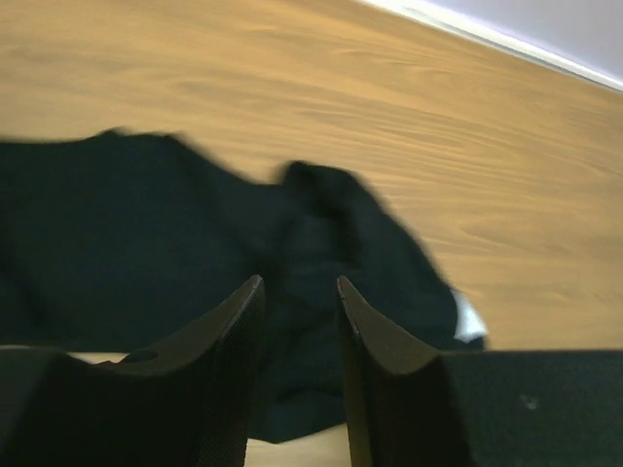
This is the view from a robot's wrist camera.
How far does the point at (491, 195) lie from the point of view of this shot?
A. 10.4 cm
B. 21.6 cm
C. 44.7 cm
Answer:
C
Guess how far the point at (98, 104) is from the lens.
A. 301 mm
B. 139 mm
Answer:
A
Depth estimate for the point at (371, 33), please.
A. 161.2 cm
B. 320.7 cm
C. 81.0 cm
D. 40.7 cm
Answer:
D
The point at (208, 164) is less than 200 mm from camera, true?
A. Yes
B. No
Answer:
B
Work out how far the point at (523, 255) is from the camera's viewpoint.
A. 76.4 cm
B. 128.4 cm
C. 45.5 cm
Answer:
C
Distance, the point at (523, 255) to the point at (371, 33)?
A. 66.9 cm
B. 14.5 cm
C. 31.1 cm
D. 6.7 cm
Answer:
C
